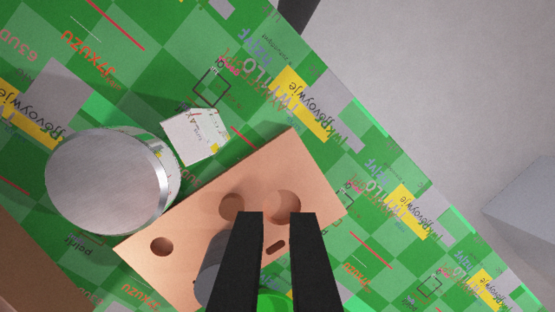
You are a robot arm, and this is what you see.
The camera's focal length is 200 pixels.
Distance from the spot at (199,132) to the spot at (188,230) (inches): 4.5
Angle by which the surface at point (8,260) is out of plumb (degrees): 0
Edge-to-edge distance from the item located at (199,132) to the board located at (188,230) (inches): 0.8
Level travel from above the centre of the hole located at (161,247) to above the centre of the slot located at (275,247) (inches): 4.1
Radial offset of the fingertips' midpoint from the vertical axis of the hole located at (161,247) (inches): 4.5
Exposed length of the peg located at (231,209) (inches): 0.4
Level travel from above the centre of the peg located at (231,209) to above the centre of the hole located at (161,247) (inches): 3.0
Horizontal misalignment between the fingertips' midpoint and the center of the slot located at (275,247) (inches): 2.6
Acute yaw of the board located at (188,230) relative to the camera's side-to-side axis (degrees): 34
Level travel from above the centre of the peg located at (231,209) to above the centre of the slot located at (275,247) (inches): 2.4
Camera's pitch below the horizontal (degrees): 76
